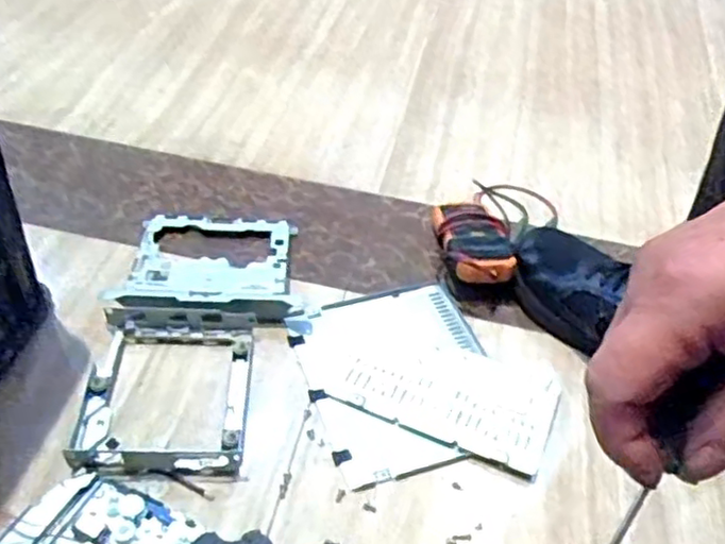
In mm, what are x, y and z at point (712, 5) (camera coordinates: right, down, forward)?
(597, -454, 1232)

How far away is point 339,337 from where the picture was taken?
2.122 ft

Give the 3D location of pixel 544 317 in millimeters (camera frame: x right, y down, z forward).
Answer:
(168, 42, 667)

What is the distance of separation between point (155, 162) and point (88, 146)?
85mm

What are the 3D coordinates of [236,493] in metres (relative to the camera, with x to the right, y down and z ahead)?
(-0.093, 0.164, 0.534)

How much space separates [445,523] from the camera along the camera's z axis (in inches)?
20.75

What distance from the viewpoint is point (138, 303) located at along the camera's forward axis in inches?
24.66

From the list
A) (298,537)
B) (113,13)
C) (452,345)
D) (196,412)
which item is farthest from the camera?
(113,13)

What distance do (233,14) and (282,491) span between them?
0.831 m

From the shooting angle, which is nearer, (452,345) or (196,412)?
(196,412)

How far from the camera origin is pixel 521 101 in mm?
990

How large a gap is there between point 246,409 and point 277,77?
0.580 metres

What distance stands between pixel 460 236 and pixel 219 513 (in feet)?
1.112

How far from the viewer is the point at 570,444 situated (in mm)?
572

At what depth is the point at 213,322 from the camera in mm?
633

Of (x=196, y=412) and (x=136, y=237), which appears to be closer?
(x=196, y=412)

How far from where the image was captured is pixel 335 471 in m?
0.552

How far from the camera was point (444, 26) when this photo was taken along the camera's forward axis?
1118mm

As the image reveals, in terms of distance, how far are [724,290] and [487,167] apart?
645 millimetres

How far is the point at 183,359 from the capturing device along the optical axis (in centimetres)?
62.3

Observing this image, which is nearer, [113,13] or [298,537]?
[298,537]

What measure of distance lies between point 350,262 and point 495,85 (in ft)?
1.446

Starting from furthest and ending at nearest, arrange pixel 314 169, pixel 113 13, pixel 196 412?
pixel 113 13 → pixel 314 169 → pixel 196 412
